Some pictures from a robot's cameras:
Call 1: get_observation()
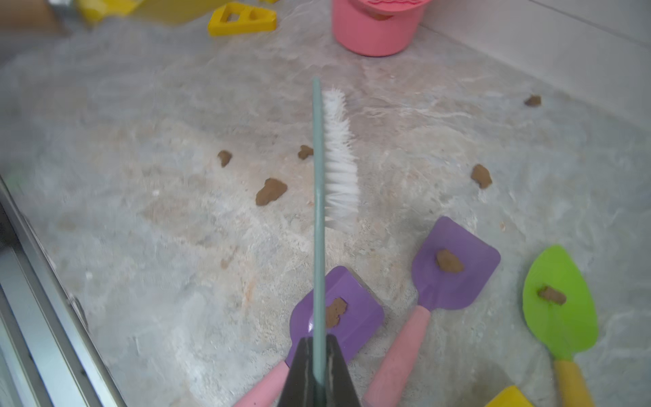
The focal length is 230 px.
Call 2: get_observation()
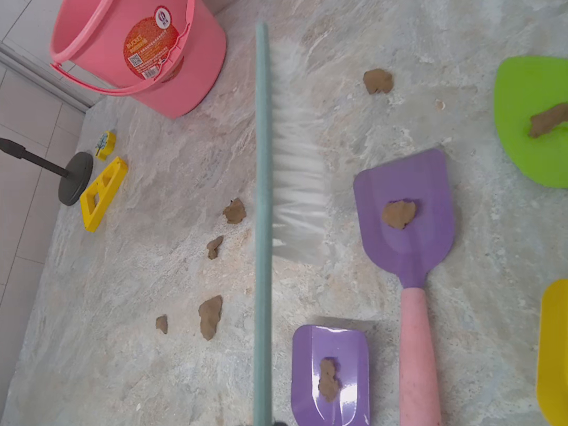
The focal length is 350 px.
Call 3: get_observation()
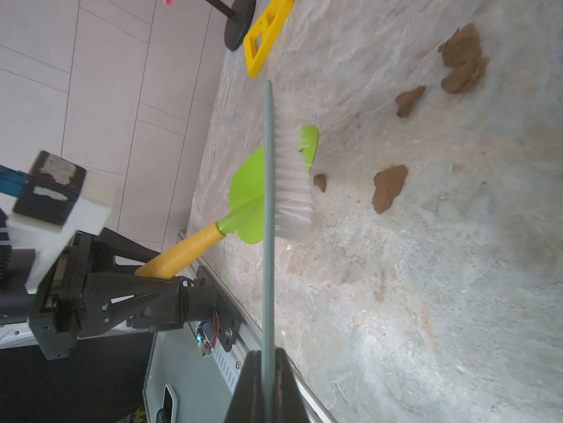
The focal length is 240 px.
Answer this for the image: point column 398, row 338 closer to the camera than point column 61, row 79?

yes

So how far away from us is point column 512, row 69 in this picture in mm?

194mm

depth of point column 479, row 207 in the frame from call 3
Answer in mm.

193mm

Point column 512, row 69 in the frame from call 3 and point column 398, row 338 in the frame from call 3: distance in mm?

215mm

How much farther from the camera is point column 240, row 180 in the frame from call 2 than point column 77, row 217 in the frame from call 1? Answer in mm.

152mm

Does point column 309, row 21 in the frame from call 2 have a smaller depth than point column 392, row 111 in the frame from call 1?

no

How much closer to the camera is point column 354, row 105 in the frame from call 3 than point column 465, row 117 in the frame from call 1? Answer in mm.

67mm

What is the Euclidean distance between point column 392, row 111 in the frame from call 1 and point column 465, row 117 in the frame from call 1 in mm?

114mm

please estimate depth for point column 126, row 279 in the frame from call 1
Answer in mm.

254mm

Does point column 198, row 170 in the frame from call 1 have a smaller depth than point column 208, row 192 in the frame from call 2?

yes

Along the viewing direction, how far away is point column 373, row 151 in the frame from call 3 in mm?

267mm

